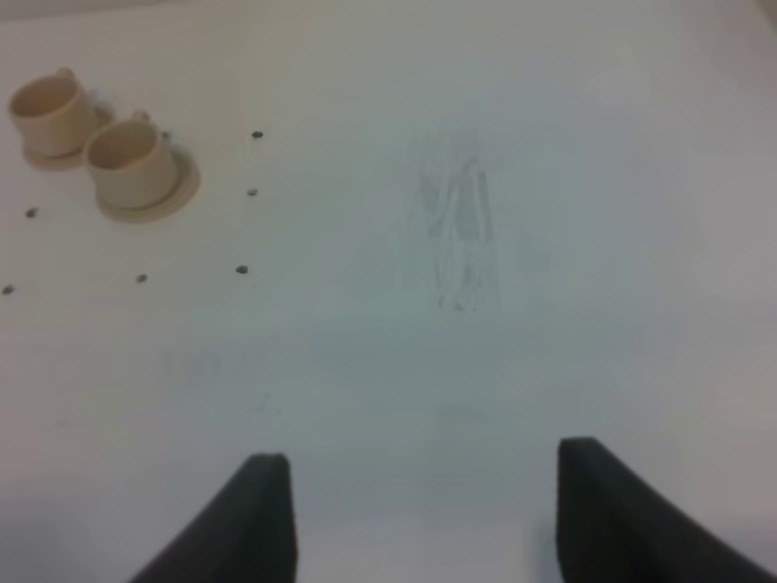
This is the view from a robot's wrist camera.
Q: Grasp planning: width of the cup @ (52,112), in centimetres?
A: 5.4
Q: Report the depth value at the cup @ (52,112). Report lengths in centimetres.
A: 54.4
